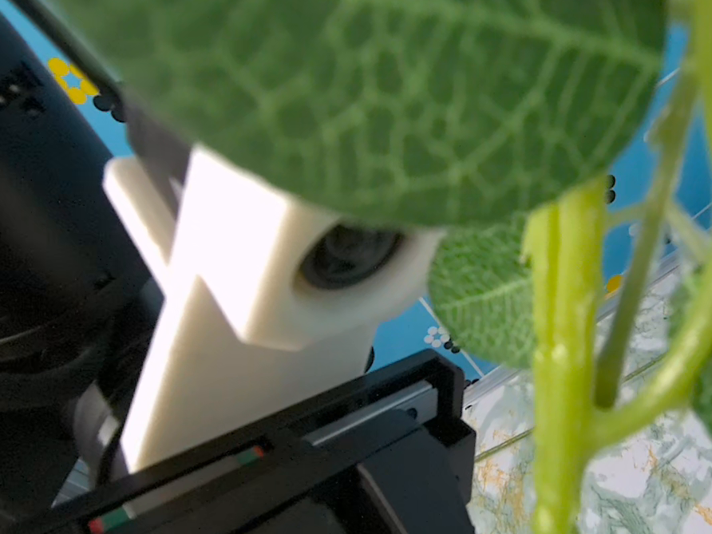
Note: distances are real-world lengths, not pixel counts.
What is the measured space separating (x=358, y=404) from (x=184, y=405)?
0.042 m

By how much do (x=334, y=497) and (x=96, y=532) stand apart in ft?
0.139

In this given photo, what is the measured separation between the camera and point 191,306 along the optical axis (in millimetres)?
108

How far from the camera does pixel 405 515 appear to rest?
114mm

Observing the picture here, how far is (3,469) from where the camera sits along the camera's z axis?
20.5cm

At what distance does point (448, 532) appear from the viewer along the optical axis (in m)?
0.111

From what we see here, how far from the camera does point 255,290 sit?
3.29 inches

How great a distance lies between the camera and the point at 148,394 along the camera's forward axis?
124 mm

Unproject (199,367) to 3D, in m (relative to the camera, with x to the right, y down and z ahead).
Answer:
(-0.029, 0.019, 0.120)

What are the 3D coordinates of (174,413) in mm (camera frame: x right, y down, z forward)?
(-35, 29, 125)

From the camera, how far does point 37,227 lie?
164 mm

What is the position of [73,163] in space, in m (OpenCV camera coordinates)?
(-0.067, -0.023, 0.170)

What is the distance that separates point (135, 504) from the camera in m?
0.122

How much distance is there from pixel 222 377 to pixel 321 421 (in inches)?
1.12

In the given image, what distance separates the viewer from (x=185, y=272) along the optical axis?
0.103 metres
